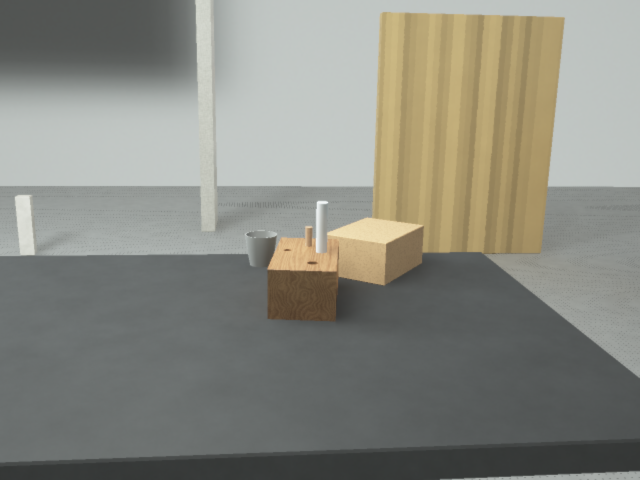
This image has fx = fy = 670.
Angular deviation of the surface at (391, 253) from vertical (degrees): 0 degrees
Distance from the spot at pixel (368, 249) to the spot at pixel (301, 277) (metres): 0.173 metres
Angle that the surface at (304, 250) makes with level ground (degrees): 2 degrees
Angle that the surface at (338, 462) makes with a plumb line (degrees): 0 degrees
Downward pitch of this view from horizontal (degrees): 14 degrees
